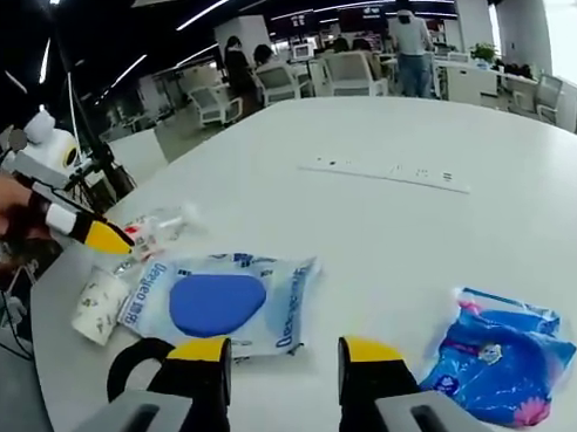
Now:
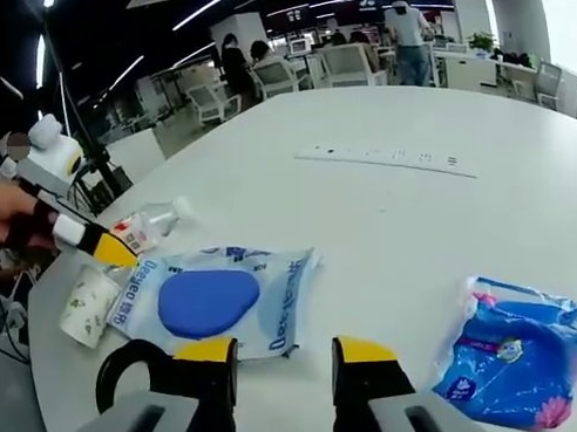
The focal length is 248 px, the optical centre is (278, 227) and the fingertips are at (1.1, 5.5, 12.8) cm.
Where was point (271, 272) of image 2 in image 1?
[277, 277]
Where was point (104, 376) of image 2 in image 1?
[114, 372]
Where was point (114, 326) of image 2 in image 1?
[125, 324]
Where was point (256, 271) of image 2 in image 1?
[262, 276]
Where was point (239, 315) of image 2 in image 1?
[247, 316]
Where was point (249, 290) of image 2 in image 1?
[256, 294]
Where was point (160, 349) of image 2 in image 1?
[172, 347]
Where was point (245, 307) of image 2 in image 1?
[253, 309]
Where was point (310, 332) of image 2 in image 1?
[313, 333]
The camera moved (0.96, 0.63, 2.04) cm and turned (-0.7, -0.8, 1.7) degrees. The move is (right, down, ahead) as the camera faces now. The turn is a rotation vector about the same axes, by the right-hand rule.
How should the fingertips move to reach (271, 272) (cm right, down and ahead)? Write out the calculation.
Same point in image 1: (277, 277)
Lens distortion: small
With the camera's turn undone = (277, 277) rotated by (0.7, 0.8, -1.7) degrees = (282, 274)
Shift in x = 282 - 271 = 11 px
Pixels from centre = 282 - 278 = 4 px
Depth = (focal length · move right - pixels from centre · move ahead) / shift = (248 · 0.96 - 4 · 2.04) / 11 = (238.08 - 8.16) / 11 = 229.92 / 11 = 20.9 cm
Right of the camera = (x - centre x) · depth / focal length = (271 - 278) · 20.9 / 248 = -0.6 cm
Down from the camera = (y - centre y) · depth / focal length = (272 - 227) · 20.9 / 248 = 3.8 cm
Offset = (right, down, depth) - fingertips = (-0.6, 3.8, 20.9) - (1.1, 5.5, 12.8) = (-1.7, -1.7, 8.1) cm
If I closed now, would that point be between the fingertips? no
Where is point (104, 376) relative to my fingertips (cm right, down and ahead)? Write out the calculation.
Same point in image 1: (114, 372)
Lens distortion: too large to triangulate
Depth ≈ 16.0 cm
Right of the camera ≈ -16.5 cm
Down from the camera ≈ 14.2 cm
Offset = (right, down, depth) - fingertips = (-16.5, 14.2, 16.0) - (1.1, 5.5, 12.8) = (-17.6, 8.7, 3.2) cm
If I closed now, would that point be between the fingertips? no
